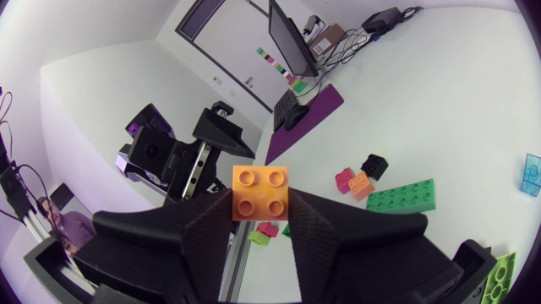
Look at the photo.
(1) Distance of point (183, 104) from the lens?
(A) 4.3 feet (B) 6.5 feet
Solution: (B) 6.5 feet
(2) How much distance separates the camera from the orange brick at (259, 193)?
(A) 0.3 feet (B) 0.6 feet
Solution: (A) 0.3 feet
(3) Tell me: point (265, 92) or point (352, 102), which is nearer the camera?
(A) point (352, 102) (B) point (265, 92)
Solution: (A) point (352, 102)
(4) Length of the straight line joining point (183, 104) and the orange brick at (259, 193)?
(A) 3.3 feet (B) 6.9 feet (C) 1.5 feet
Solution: (B) 6.9 feet
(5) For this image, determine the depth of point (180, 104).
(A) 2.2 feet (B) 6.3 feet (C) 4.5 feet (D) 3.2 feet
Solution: (B) 6.3 feet
